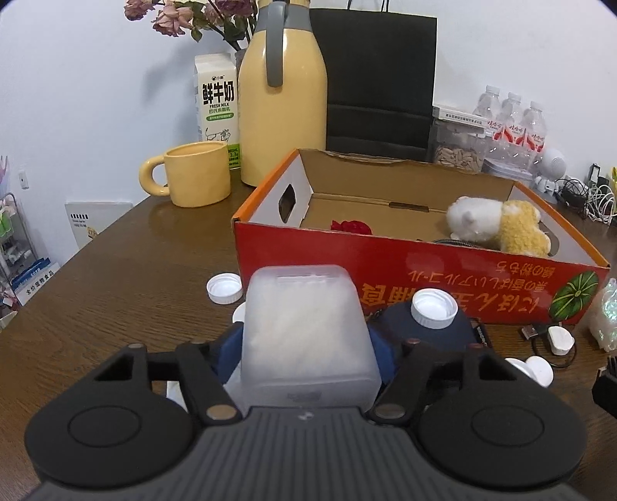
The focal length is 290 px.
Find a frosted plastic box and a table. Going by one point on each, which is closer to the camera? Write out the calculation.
Frosted plastic box: at (308, 331), depth: about 12.5 cm
Table: at (116, 269), depth: about 25.1 cm
Depths: 12.5 < 25.1
Answer: frosted plastic box
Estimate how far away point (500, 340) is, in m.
0.180
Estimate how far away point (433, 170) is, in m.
0.345
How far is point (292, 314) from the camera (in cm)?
13.4
